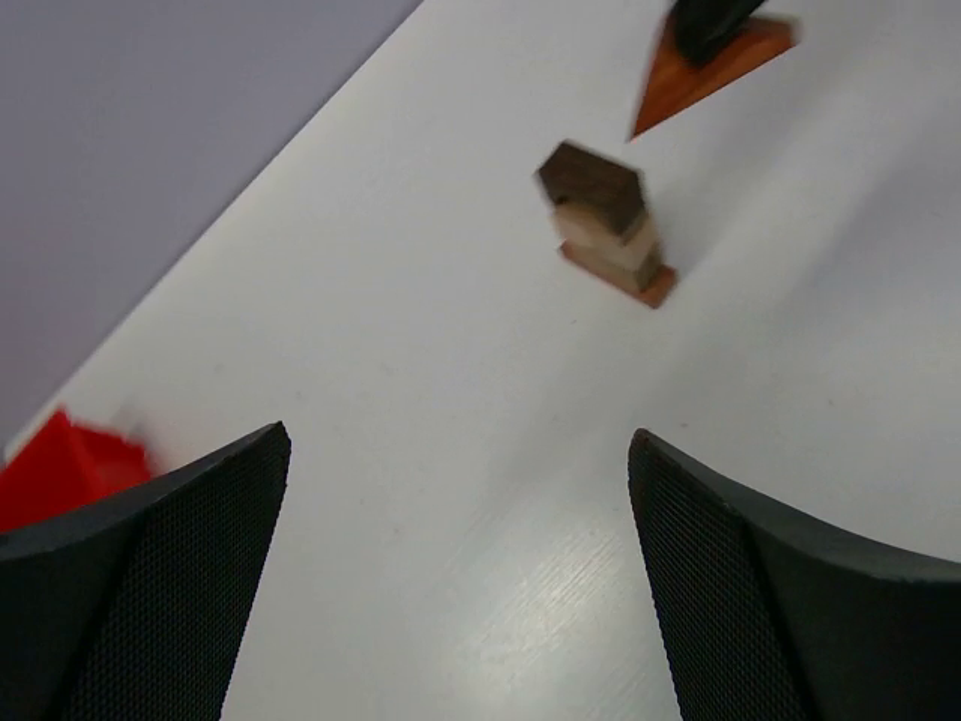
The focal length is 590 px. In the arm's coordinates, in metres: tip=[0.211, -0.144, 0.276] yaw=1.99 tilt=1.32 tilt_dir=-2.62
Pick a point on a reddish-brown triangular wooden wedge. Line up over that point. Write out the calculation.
Reddish-brown triangular wooden wedge: at (679, 83)
Spot straight below the gripper: (615, 551)
Gap right in the picture ≈ 0.069 m
Gap up in the picture ≈ 0.130 m
Picture right, in the arm's axes = (cos(yaw), sin(yaw)) = (cos(1.99), sin(1.99)) = (-0.407, 0.913)
Picture up, in the arm's axes = (-sin(yaw), cos(yaw)) = (-0.913, -0.407)
Move = gap right × picture right + gap up × picture up = 0.069 × (-0.407, 0.913) + 0.130 × (-0.913, -0.407) = (-0.147, 0.010) m
Target = tip + move = (0.211, -0.144) + (-0.147, 0.010) = (0.064, -0.134) m
Distance to move = √((-0.147)² + 0.010²) = 0.147 m
Lined up already (within 0.02 m)? 0.147 ≥ 0.02, so no
